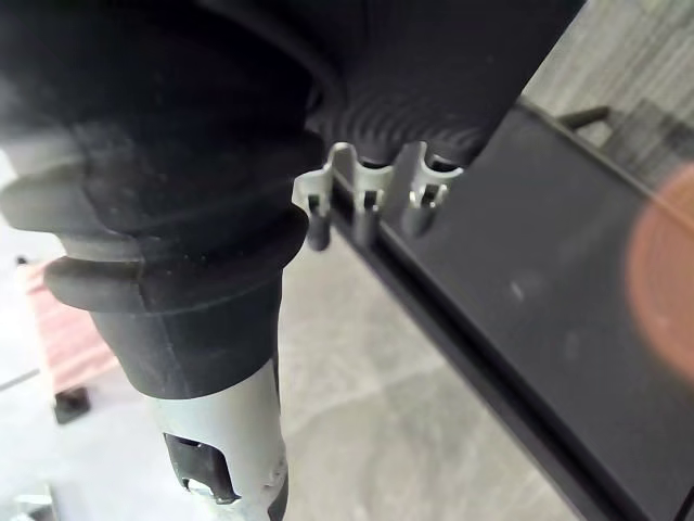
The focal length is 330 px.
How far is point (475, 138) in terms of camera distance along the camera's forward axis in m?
0.095

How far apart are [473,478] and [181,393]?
0.698 feet

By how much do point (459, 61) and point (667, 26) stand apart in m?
0.634

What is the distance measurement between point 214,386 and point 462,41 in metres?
0.081

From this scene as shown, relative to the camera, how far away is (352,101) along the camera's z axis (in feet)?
0.254

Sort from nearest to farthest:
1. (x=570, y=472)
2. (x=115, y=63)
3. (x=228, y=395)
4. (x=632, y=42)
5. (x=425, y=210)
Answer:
(x=115, y=63) < (x=228, y=395) < (x=425, y=210) < (x=570, y=472) < (x=632, y=42)

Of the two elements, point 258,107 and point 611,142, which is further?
point 611,142

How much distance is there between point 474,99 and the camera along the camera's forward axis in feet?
0.254

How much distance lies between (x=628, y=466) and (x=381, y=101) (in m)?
0.300

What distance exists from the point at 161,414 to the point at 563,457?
0.863ft

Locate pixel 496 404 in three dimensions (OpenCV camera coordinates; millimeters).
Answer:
(112, 94, 235)

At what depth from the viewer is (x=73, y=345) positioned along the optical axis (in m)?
0.608

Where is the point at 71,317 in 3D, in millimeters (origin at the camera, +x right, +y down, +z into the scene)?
(-522, 86, 632)

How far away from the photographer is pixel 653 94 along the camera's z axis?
479 millimetres

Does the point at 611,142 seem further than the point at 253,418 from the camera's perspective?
Yes

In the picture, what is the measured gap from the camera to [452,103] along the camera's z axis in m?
0.079

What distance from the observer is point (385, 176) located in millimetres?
148

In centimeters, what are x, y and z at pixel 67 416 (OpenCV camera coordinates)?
(-49.5, 26.0, 58.9)

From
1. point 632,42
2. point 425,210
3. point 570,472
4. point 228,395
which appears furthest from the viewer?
point 632,42

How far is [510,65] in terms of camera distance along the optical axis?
67 mm

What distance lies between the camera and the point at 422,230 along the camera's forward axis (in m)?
0.163

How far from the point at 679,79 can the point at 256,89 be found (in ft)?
2.221
